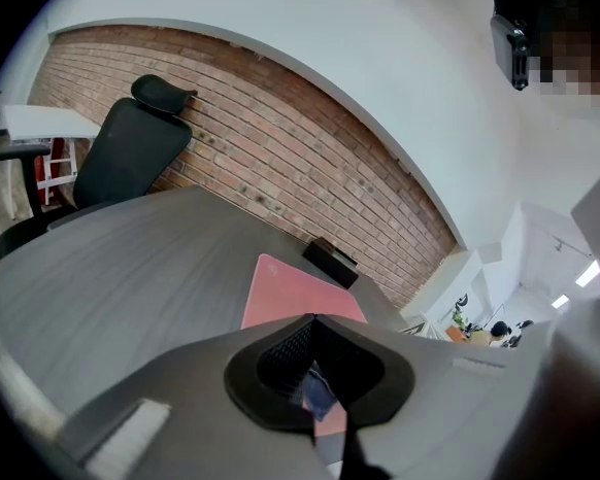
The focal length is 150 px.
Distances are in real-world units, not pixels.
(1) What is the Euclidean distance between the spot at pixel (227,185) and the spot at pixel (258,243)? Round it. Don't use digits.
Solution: thirty-seven centimetres
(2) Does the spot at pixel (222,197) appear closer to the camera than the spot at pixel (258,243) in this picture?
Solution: nope
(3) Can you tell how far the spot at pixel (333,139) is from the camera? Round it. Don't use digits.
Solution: sixty-five centimetres
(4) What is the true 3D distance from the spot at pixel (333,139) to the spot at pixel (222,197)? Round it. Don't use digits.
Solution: sixty centimetres
